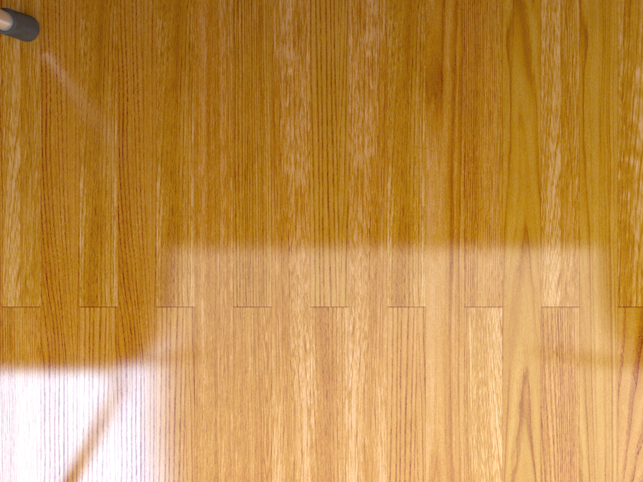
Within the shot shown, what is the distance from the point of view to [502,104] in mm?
391

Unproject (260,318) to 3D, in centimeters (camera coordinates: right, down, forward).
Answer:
(-4, 5, 39)

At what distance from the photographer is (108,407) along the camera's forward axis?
1.29ft

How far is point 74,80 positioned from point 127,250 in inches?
4.7

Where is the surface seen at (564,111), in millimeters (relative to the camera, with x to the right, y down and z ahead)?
(164, -88, 391)

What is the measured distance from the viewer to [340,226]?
39 cm

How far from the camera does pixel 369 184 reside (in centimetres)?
39

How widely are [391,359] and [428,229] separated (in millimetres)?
91

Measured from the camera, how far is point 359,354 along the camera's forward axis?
39cm

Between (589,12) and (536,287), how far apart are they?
0.19 m

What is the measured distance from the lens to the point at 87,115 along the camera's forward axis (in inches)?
15.5

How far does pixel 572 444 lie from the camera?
1.29 ft

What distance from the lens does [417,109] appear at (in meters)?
0.39

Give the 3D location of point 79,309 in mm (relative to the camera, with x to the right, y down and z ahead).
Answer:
(-164, 46, 394)

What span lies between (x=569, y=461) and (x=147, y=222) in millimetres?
328

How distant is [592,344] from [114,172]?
1.13 ft

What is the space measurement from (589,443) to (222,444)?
0.82 ft

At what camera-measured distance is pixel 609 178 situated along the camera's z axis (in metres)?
0.39
